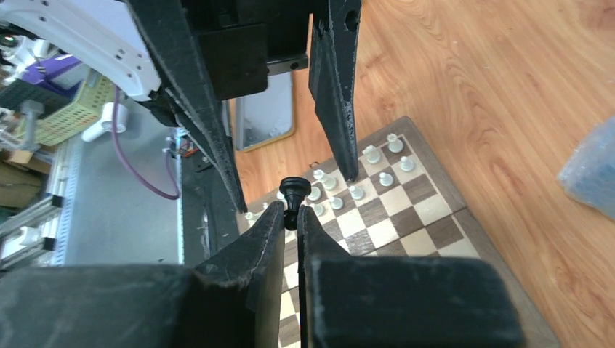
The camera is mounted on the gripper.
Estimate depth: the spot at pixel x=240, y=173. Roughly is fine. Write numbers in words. fifty-four centimetres
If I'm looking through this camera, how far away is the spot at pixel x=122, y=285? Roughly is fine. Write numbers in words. three centimetres
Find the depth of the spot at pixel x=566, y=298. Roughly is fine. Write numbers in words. thirty centimetres
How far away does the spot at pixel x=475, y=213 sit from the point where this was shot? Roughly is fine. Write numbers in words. thirty-six centimetres
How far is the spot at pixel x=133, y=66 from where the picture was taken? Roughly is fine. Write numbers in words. forty-five centimetres
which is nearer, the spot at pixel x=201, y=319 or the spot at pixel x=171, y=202 the spot at pixel x=201, y=319
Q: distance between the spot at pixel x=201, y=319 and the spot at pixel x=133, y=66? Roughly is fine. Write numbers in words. fifty centimetres
